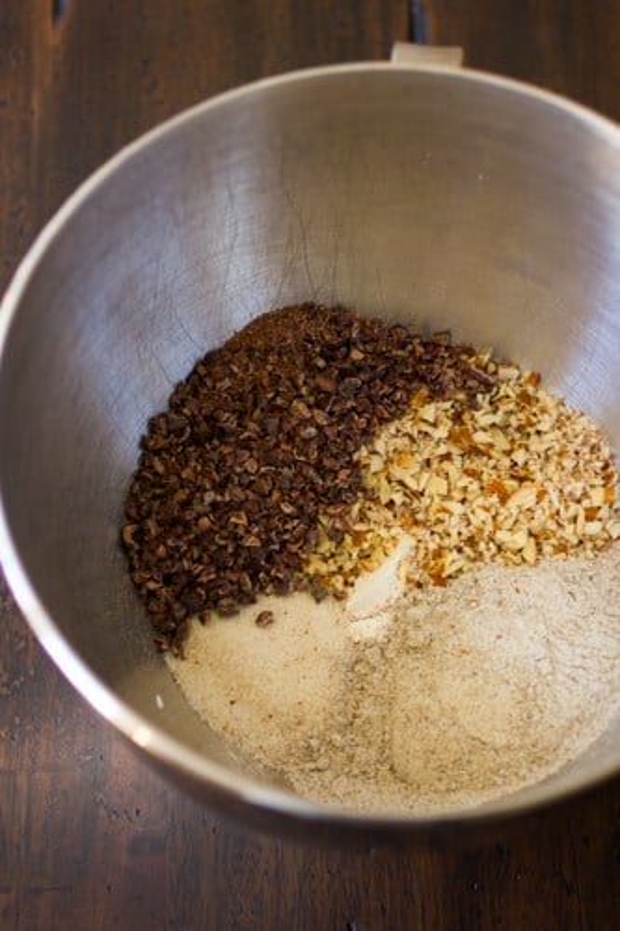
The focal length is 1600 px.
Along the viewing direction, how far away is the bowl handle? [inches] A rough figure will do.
22 in
